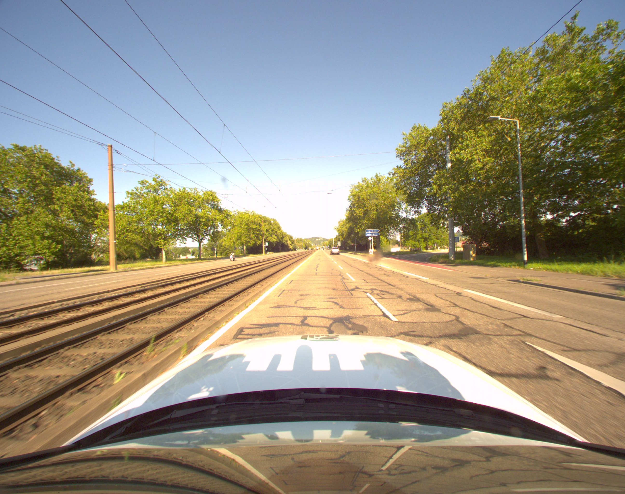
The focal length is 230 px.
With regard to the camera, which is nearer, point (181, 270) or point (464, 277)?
point (464, 277)

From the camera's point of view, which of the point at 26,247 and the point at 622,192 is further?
the point at 26,247

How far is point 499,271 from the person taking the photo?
13021 mm

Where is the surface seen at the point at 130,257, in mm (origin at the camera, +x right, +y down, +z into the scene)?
(-59971, 3833, 75122)

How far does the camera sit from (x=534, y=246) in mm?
21891

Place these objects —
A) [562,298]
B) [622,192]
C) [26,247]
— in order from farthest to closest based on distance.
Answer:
[26,247] > [622,192] > [562,298]

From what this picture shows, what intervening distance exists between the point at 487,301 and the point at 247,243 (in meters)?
72.5

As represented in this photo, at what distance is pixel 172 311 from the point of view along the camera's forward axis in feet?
21.9

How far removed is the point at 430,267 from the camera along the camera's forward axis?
666 inches

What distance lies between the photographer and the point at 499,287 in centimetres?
850

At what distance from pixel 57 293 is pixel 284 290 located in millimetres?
10228

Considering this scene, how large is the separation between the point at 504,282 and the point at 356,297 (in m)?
6.88

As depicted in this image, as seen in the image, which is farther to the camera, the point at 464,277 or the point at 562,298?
the point at 464,277

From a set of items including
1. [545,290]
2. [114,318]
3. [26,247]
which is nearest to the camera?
[114,318]

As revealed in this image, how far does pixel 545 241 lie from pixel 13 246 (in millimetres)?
54793

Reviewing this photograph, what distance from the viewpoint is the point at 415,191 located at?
29.3 m

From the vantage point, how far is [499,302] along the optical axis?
618cm

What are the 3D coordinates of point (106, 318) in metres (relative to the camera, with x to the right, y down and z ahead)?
(-5.07, 1.73, 5.65)

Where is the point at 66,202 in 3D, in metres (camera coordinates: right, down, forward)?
(-30.62, -5.24, 28.58)

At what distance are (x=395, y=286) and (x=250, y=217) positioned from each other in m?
62.2

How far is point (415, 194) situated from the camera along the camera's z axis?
29188mm

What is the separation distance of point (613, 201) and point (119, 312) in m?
19.1

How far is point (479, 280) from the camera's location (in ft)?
33.6
